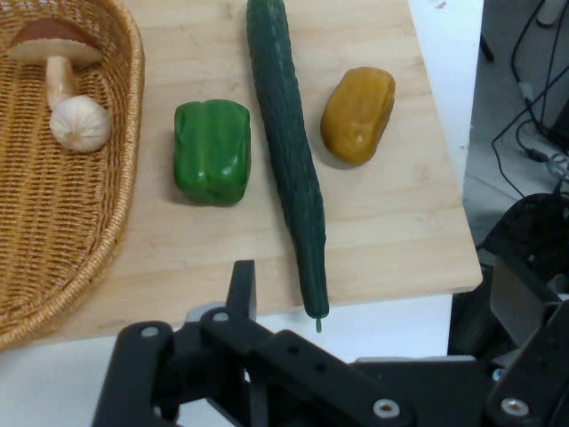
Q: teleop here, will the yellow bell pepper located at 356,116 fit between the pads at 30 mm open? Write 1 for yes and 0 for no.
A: 0
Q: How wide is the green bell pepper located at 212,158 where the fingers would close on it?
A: 61 mm
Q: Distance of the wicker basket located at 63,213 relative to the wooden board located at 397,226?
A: 291 mm
